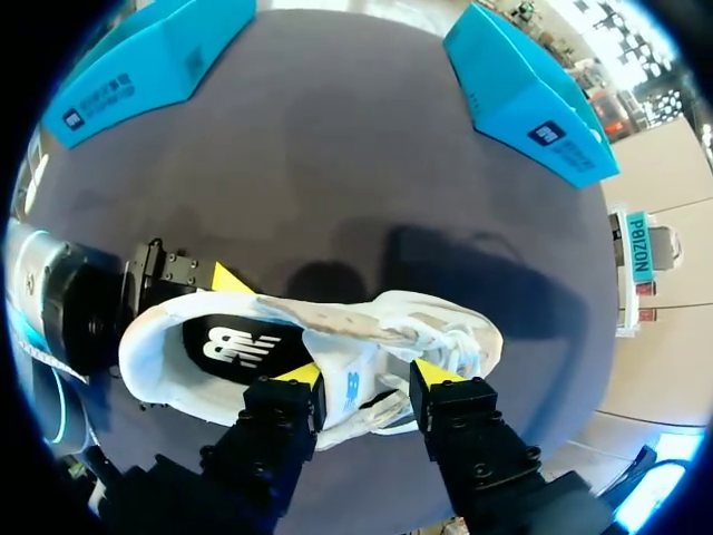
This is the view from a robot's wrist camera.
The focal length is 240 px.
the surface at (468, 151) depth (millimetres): 269
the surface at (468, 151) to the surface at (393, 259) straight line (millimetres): 194
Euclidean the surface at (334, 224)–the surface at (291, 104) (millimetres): 162
